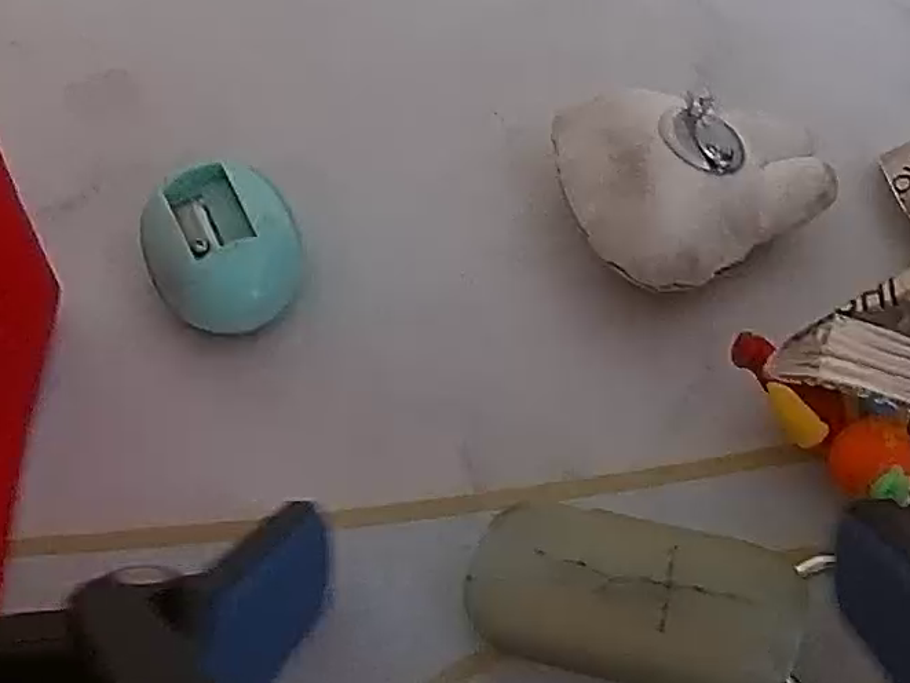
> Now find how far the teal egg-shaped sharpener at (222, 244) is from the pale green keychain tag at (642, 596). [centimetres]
10.0 centimetres
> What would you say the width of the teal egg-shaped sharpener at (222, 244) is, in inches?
1.2 inches
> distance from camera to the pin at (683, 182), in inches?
7.6 inches
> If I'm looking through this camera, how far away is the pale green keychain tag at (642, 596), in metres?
0.146 metres
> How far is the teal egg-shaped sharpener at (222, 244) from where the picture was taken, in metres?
0.185 metres
